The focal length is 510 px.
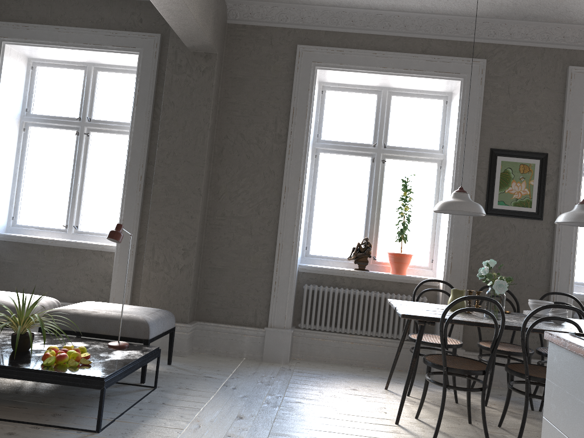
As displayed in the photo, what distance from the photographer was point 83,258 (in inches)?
198

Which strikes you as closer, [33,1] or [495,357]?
[495,357]

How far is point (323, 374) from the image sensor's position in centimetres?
437

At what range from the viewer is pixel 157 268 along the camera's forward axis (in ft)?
15.0

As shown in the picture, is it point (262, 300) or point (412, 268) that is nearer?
point (262, 300)

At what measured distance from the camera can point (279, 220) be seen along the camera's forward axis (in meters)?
4.70

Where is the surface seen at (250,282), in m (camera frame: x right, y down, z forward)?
(-0.60, 0.59, 4.72)

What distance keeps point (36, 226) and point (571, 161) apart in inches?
209

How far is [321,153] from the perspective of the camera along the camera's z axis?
5147 mm

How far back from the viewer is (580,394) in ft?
6.08

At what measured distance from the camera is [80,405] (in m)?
3.09

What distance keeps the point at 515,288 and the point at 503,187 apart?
3.03ft

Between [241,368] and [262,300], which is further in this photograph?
[262,300]

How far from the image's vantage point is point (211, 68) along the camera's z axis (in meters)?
4.64

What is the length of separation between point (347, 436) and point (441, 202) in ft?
5.65

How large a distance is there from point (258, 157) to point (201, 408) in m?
2.36

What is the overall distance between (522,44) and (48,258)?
16.5 ft

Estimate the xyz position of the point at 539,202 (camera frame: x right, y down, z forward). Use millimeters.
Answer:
(2051, -153, 4596)

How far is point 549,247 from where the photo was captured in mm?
4585

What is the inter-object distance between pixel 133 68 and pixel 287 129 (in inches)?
73.1

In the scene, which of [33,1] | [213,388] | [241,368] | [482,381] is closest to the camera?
[482,381]

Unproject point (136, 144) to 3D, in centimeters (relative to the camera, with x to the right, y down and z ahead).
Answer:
(-170, -71, 482)

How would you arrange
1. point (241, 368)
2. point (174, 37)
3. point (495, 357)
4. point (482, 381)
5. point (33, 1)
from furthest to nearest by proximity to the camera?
point (33, 1) → point (174, 37) → point (241, 368) → point (495, 357) → point (482, 381)
